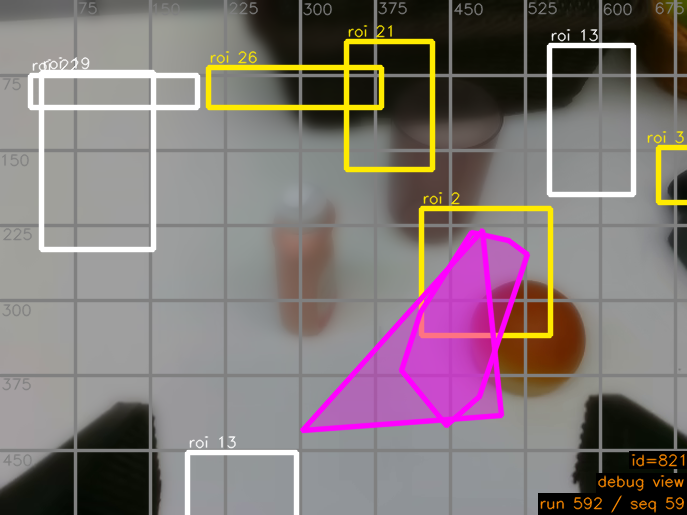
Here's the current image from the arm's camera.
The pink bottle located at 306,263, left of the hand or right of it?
Left
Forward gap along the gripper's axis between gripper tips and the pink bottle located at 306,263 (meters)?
0.222m
